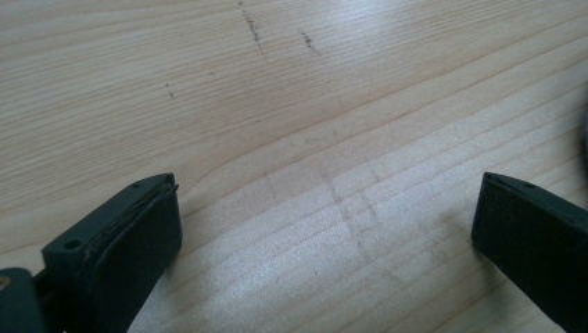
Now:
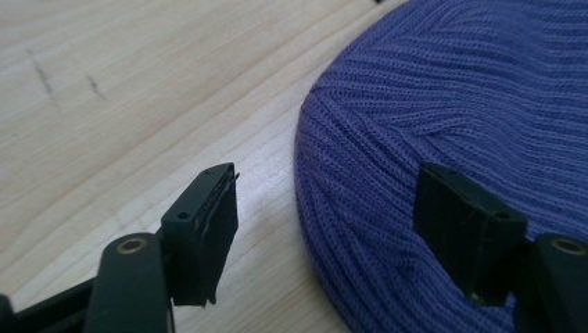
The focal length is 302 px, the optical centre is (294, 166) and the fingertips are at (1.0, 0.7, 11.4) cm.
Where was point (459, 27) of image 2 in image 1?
out of view
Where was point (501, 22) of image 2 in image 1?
out of view
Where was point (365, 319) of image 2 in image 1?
out of view
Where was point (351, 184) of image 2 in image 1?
out of view
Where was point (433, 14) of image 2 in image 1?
out of view
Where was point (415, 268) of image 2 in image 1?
out of view
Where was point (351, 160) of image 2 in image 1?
out of view
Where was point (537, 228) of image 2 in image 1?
out of view
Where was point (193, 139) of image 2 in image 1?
[431, 112]
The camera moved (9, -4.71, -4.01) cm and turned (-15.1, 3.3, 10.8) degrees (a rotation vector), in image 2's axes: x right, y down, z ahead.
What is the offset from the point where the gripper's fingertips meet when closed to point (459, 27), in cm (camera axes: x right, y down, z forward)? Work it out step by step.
Match in image 1: out of view, so can't triangulate
Depth by eye ≈ 15.2 cm
Right of the camera = (x - centre x) · depth / focal length = (459 - 294) · 15.2 / 302 = 8.3 cm
Down from the camera = (y - centre y) · depth / focal length = (27 - 166) · 15.2 / 302 = -7.0 cm
From the fingertips = (right, down, depth) - fingertips = (8.3, -7.0, 15.2) - (1.0, 0.7, 11.4) = (7.3, -7.7, 3.8) cm
Between the fingers? no
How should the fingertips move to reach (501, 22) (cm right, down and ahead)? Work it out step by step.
Match in image 1: out of view, so can't triangulate
Depth by eye ≈ 15.3 cm
Right of the camera ≈ 10.6 cm
Down from the camera ≈ -7.4 cm
From the fingertips = (right, down, depth) - fingertips = (10.6, -7.4, 15.3) - (1.0, 0.7, 11.4) = (9.6, -8.1, 3.9) cm
Between the fingers? no
